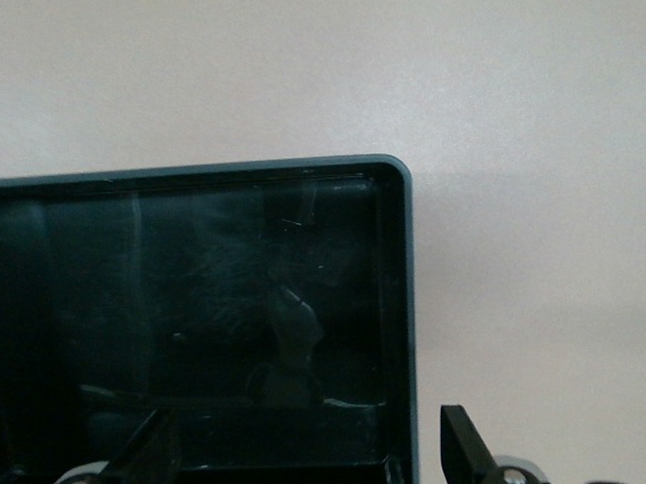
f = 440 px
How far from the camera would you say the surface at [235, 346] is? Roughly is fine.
33 cm.
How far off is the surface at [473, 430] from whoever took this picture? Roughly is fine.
13 cm.
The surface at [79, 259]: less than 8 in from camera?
No.
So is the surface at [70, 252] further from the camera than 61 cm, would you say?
No.
